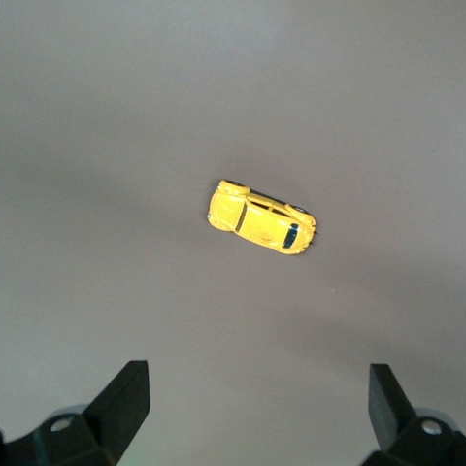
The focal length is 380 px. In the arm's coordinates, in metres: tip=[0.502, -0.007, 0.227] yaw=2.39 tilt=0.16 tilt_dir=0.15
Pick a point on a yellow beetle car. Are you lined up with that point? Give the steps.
Yellow beetle car: at (279, 225)
Going straight down, the gripper lands at: (294, 245)
Error right in the picture ~ -0.014 m
Error up in the picture ~ 0.021 m
Picture right, in the arm's axes = (cos(yaw), sin(yaw)) = (cos(2.39), sin(2.39)) = (-0.731, 0.683)
Picture up, in the arm's axes = (-sin(yaw), cos(yaw)) = (-0.683, -0.731)
Move = error right * picture right + error up * picture up = -0.014 * (-0.731, 0.683) + 0.021 * (-0.683, -0.731) = (-0.004, -0.025) m
Target = tip + move = (0.502, -0.007) + (-0.004, -0.025) = (0.498, -0.032) m
Length of the move = sqrt((-0.004)**2 + (-0.025)**2) = 0.025 m
Lined up (within 0.02 m)? 0.025 >= 0.02, so no
